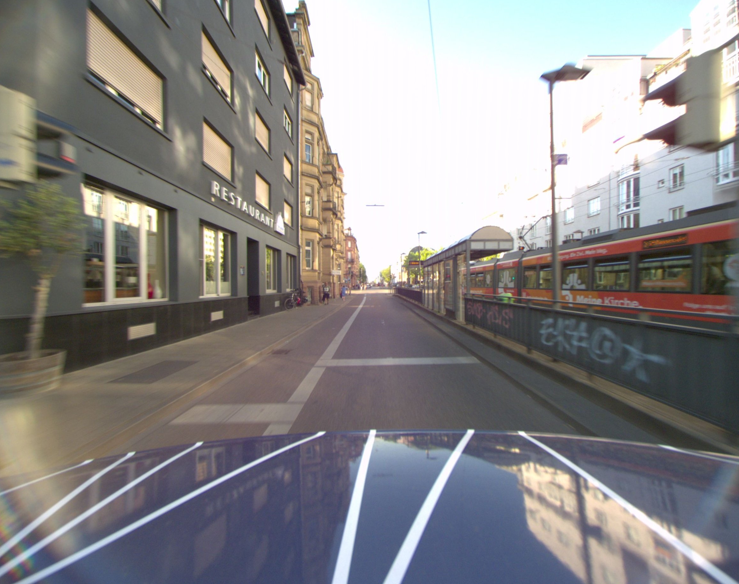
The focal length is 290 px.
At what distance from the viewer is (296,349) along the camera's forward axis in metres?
7.84

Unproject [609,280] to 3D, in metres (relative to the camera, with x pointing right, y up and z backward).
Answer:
(10.85, 0.52, -12.94)

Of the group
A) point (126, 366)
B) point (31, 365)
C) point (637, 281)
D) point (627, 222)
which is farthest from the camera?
point (627, 222)

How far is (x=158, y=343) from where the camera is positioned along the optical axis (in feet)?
22.0

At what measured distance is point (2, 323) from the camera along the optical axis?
160 inches

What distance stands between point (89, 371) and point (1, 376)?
3.70 feet

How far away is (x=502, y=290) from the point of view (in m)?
18.5

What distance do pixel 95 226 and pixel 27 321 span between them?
2345mm

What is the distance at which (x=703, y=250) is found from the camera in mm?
6915

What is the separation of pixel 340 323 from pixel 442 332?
15.8 feet

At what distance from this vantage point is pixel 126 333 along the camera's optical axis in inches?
229

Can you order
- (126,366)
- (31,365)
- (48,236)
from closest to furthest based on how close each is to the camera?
(48,236) → (31,365) → (126,366)

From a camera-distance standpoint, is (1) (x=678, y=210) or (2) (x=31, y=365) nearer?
(2) (x=31, y=365)

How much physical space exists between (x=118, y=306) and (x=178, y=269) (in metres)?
1.65

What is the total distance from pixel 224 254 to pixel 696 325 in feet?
46.0

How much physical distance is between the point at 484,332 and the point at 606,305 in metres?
6.27

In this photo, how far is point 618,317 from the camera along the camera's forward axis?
9410 mm

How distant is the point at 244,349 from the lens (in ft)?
24.2

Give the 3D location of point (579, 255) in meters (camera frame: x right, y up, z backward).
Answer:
(8.30, 1.44, -11.28)

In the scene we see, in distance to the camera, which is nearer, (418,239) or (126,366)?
(126,366)

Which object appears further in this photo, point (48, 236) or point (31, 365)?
point (31, 365)

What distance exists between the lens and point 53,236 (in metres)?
3.94

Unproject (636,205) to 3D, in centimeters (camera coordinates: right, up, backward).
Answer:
(2053, 664, -2182)
